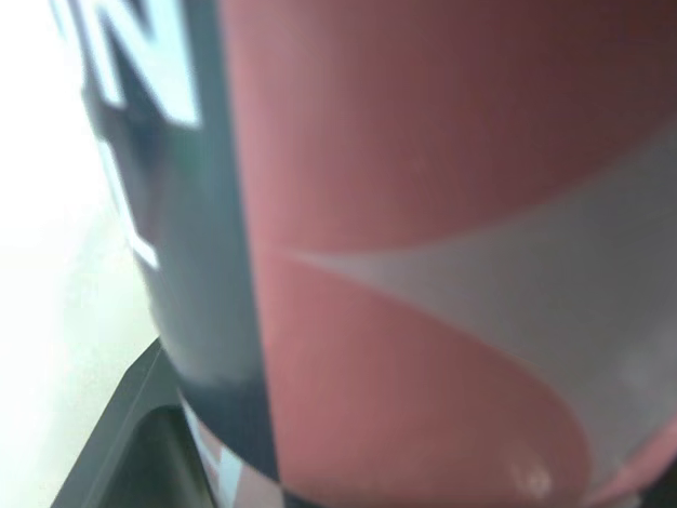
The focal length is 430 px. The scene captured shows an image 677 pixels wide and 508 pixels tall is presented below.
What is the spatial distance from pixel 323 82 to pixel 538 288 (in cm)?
3.2

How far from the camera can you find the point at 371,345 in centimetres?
5.0

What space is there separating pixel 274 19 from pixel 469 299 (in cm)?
3.5

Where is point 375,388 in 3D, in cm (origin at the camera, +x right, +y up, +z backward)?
(0.5, -1.6, -5.2)

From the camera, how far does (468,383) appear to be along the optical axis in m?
0.05

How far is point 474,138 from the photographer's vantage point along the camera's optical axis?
0.04 m

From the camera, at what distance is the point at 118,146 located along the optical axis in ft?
0.17

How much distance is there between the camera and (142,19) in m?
0.04

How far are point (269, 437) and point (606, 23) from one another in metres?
0.06

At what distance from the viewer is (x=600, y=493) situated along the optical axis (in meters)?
0.06

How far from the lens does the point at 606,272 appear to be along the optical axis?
47mm

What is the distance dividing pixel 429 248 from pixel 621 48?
0.03 m

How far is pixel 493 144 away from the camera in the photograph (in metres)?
0.04

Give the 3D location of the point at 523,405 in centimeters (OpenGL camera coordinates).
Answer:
(2.3, -1.9, -5.3)

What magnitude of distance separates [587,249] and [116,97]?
5.6cm

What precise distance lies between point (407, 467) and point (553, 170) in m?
0.04

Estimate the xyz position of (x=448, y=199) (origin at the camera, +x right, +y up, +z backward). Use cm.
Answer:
(1.1, 0.6, -4.3)

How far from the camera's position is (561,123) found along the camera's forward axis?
0.04 meters
